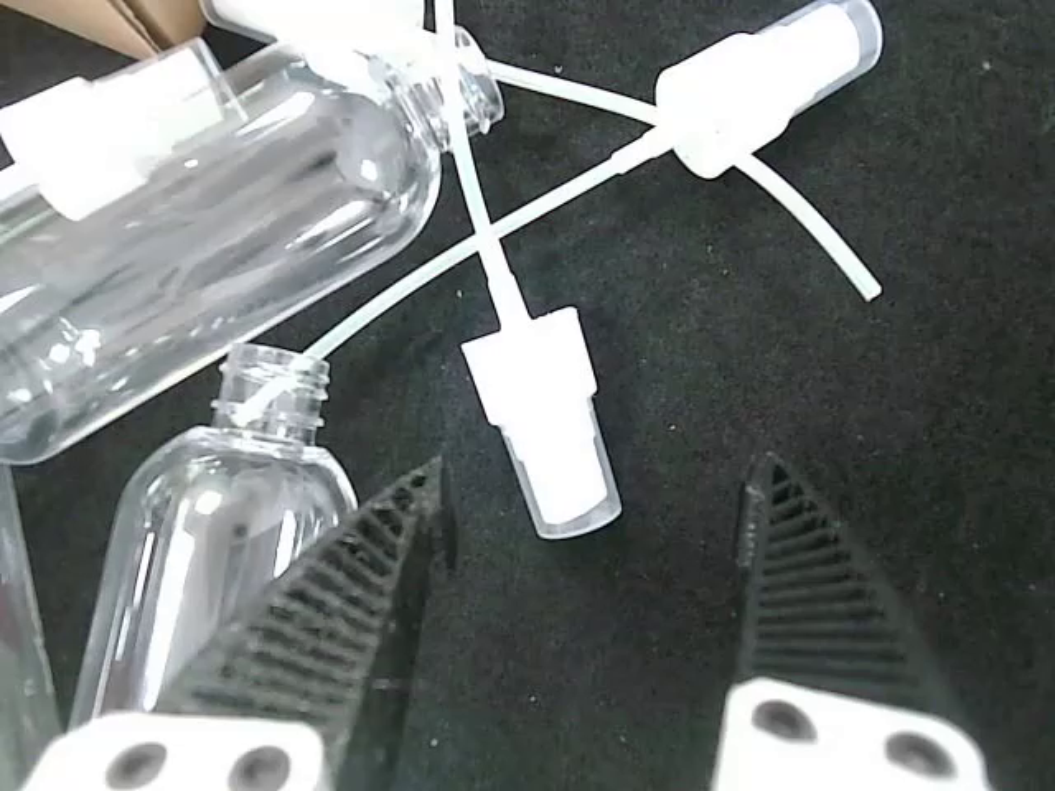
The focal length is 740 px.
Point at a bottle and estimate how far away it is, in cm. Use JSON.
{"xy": [305, 182], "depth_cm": 14.2}
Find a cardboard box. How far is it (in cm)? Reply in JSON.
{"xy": [137, 28], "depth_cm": 14.6}
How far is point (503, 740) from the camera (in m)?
0.155
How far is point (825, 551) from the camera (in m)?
0.105
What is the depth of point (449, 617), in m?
0.157
